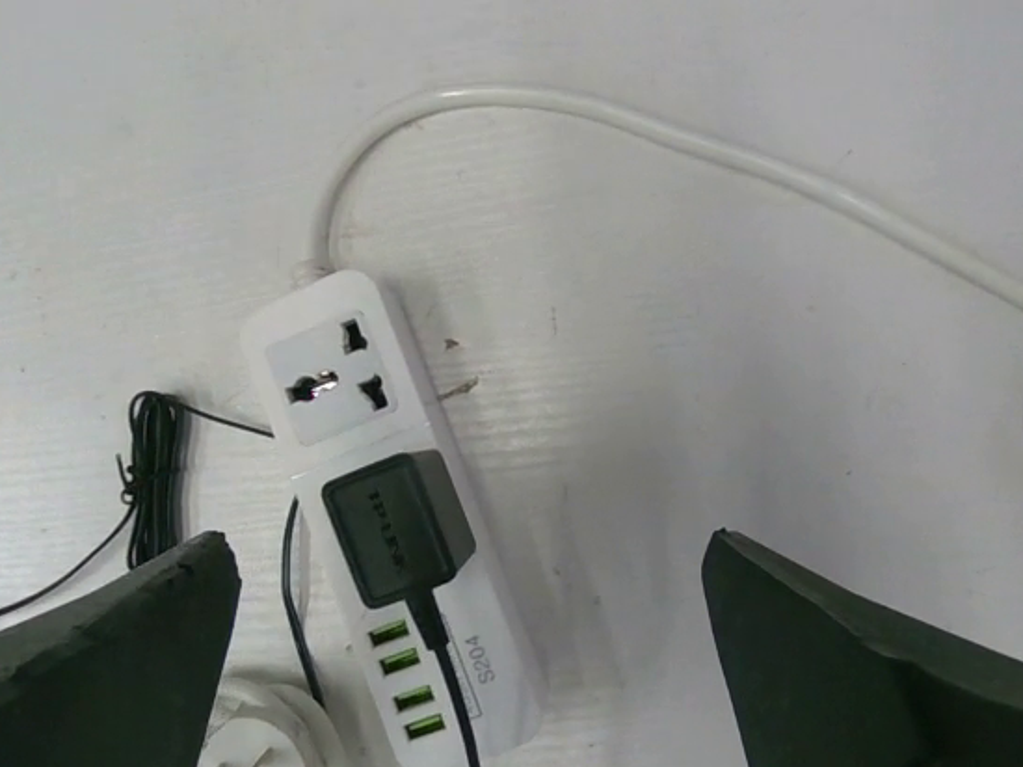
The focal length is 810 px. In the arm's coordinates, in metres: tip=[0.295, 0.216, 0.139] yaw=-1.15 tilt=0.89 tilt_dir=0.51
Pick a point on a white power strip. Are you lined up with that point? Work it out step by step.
White power strip: pixel (337, 367)
Where the gripper would land if lowered vertically: (520, 509)
Error right in the image ≈ -0.055 m
Error up in the image ≈ 0.046 m
Image right, in the arm's axes = (cos(yaw), sin(yaw)) = (cos(-1.15), sin(-1.15)) = (0.408, -0.913)
Image up, in the arm's axes = (-sin(yaw), cos(yaw)) = (0.913, 0.408)
Move = error right × image right + error up × image up = -0.055 × (0.408, -0.913) + 0.046 × (0.913, 0.408) = (0.020, 0.069) m
Goal = tip + move = (0.295, 0.216) + (0.020, 0.069) = (0.315, 0.285) m
Distance to move = √(0.020² + 0.069²) = 0.072 m
Lined up (within 0.02 m)? 0.072 ≥ 0.02, so no
